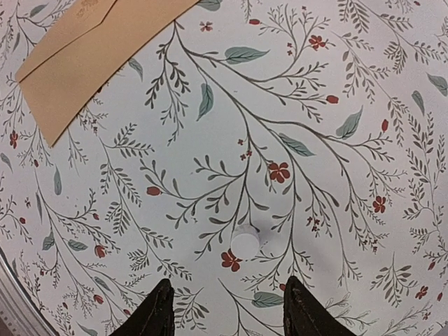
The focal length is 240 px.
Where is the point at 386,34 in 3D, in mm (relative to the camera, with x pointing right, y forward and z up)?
(142, 154, 115)

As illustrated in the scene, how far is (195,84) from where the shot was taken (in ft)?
0.551

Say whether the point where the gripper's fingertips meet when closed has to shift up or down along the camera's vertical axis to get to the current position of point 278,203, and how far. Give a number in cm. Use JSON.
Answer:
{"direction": "up", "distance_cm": 2.5}

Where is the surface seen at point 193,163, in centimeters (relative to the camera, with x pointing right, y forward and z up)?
(-2.3, 17.1, 0.2)

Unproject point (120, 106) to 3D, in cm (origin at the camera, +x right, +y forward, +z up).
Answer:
(-8.3, 17.3, 4.7)

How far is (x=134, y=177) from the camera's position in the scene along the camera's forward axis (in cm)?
17.5

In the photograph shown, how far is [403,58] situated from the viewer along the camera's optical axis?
15.4cm

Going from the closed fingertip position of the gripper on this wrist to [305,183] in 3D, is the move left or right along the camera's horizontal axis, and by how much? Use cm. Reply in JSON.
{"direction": "right", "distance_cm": 5.7}

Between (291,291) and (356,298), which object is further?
(356,298)

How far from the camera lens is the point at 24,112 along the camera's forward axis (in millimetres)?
181

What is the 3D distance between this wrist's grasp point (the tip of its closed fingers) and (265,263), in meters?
0.088

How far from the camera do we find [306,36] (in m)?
0.160

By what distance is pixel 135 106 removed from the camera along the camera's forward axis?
172 mm

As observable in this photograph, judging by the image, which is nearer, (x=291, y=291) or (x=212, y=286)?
(x=291, y=291)

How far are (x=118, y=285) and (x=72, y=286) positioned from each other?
6.1 cm

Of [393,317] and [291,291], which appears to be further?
[393,317]

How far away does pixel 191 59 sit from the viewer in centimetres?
16.7

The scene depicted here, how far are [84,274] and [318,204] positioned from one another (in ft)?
0.715

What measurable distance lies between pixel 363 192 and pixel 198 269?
0.144 m

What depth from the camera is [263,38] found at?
0.532 feet

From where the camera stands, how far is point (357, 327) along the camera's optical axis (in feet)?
0.560

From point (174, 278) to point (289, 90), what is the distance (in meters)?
0.172

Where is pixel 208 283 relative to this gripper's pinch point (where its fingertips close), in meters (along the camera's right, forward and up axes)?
(-0.015, 0.083, -0.042)

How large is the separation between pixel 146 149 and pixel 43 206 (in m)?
0.130

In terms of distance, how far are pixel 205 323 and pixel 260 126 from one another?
0.172 meters
